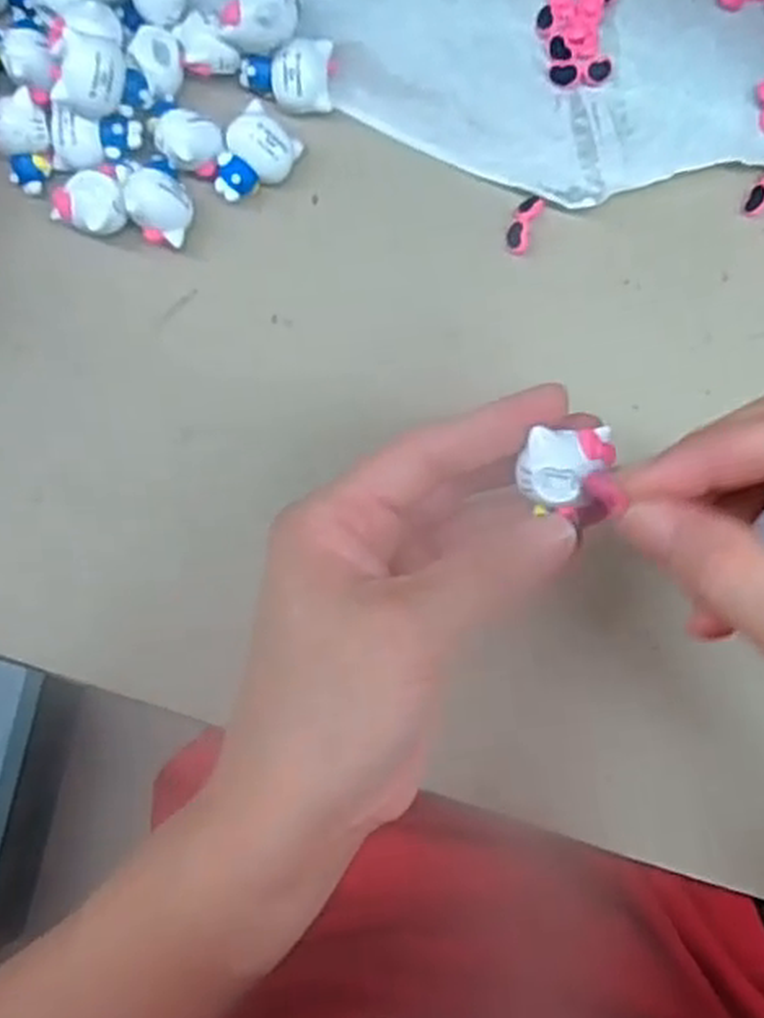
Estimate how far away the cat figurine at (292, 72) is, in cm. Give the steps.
Endpoints: (239, 75), (331, 75)
True span ≈ 3.5 cm
Span in pixels = 331 - 239 = 92 px
Focal length ≈ 920 px
Distance = focal length × true span / span in pixels = 920 × 3.5 / 92 = 35.0 cm
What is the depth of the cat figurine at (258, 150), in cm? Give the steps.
Endpoints: (216, 193), (283, 126)
True span ≈ 3.6 cm
Span in pixels = √((283 - 216)² + (193 - 126)²) = 95 px
Distance = focal length × true span / span in pixels = 920 × 3.6 / 95 = 34.9 cm
